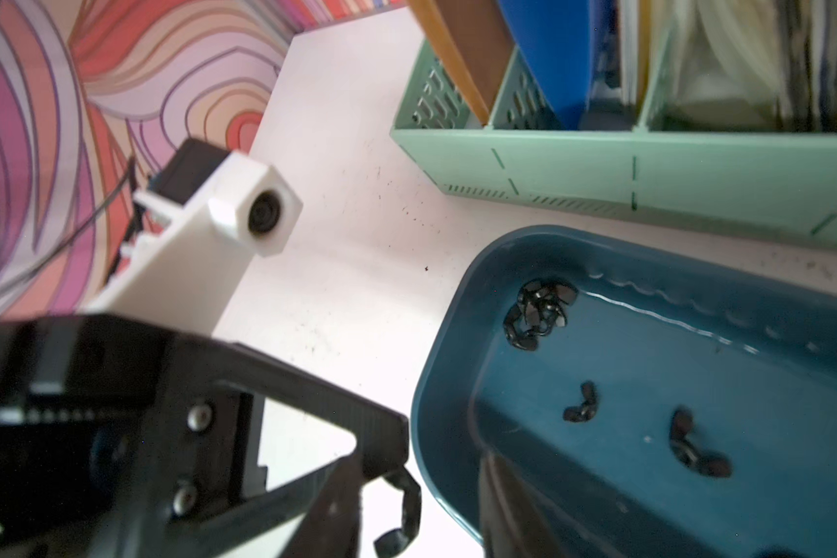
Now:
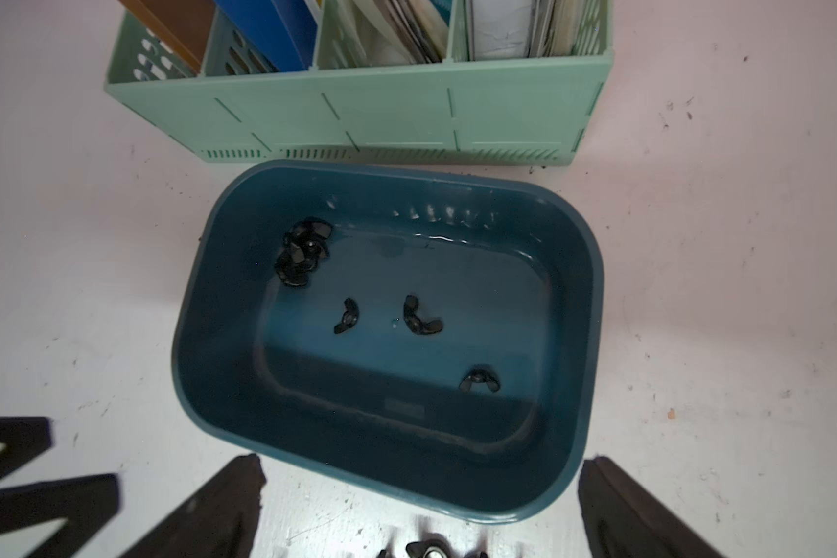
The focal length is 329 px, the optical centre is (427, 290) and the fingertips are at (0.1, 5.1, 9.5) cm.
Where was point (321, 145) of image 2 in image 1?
[586, 198]
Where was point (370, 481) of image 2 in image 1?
out of view
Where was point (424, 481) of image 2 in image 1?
out of view
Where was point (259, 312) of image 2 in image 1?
[481, 364]
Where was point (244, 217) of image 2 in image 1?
[493, 273]
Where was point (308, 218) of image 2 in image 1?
[552, 278]
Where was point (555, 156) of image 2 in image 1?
out of view
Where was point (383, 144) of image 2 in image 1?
[679, 209]
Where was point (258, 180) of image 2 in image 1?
[523, 241]
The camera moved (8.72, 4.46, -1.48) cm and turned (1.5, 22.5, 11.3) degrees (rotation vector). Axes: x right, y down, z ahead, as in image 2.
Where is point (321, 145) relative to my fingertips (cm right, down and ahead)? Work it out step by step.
In image 1: (586, 198)
Lens distortion: small
Corrected for the turn = (586, 198) rotated by (-1.5, -22.5, -11.3) degrees = (428, 201)
Parallax in x = 428 − 321 = 107 px
Pixels from centre = 428 − 427 = 1 px
Depth = (focal length × move right − pixels from centre × move ahead) ÷ parallax = (329 × 8.72 − 1 × (-1.48)) ÷ 107 = (2868.88 − (-1.48)) ÷ 107 = 2870.36 ÷ 107 = 26.8 cm
Right of the camera ≈ -8.6 cm
Down from the camera ≈ -11.0 cm
Offset = (right, down, depth) − fingertips = (-8.6, -11.0, 26.8) − (0.1, 5.1, 9.5) = (-8.7, -16.1, 17.3) cm
Between the fingers? no
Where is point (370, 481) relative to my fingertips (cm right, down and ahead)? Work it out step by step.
In image 1: out of view, so can't triangulate
Estimated depth ≈ 17.0 cm
Right of the camera ≈ -3.0 cm
Down from the camera ≈ 9.2 cm
Offset = (right, down, depth) − fingertips = (-3.0, 9.2, 17.0) − (0.1, 5.1, 9.5) = (-3.1, 4.1, 7.5) cm
Between the fingers? no
